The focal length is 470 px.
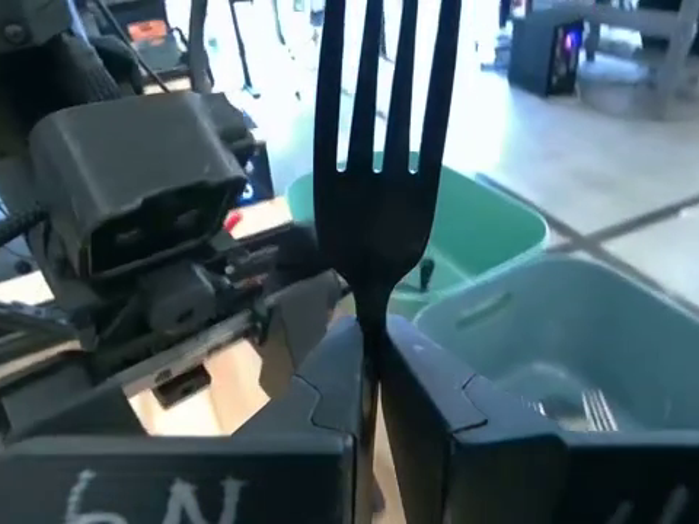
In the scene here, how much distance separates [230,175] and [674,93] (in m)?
3.51

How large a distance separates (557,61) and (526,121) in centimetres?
52.8

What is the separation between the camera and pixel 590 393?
42.1 centimetres

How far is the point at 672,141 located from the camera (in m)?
2.56

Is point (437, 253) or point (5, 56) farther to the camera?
point (437, 253)

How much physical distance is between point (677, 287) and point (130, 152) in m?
2.00

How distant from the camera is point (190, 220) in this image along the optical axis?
14.6cm

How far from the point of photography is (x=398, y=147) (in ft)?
0.31

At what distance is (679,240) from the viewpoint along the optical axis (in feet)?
6.24

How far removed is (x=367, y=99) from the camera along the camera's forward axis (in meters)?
0.09

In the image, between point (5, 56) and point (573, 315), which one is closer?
point (5, 56)

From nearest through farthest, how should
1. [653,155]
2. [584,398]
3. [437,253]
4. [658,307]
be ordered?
[658,307], [584,398], [437,253], [653,155]

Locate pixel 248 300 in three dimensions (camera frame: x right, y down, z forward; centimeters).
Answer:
(-3.8, 1.5, 18.0)

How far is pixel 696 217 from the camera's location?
201.2cm

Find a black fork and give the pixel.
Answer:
[369,146]

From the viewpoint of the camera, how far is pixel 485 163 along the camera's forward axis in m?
2.61

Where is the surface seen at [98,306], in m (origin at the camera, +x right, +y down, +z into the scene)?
(-0.081, 0.014, 0.151)

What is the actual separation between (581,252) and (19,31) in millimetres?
2035
